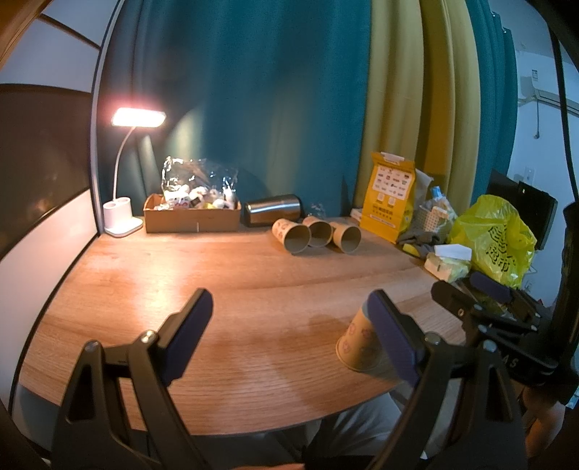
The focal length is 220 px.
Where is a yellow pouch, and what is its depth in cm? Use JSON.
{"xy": [389, 203], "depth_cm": 62.9}
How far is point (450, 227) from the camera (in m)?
0.608
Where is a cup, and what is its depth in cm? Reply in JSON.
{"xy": [294, 235], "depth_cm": 55.3}
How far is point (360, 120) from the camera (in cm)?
67.8
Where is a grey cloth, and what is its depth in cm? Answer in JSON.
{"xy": [423, 240], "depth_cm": 54.9}
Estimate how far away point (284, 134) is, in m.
0.628
